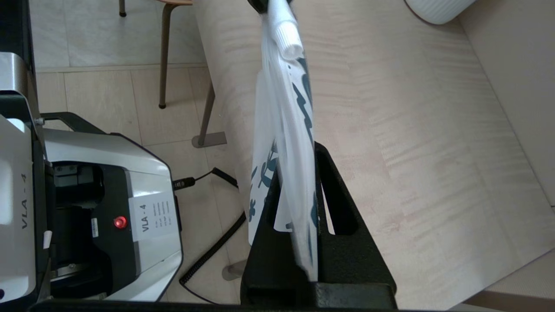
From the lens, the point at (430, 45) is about 14 in away.
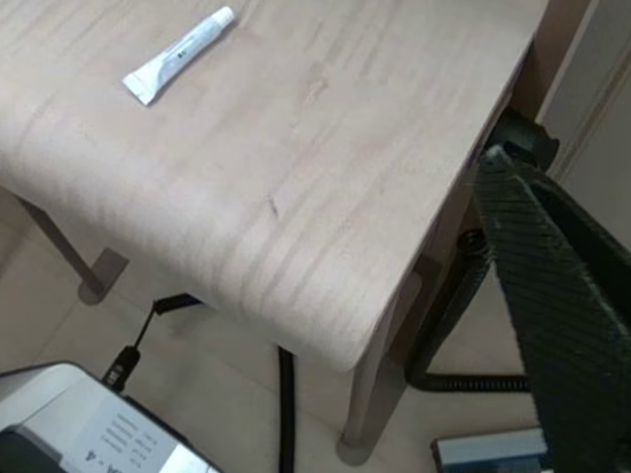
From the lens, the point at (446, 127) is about 15 in away.
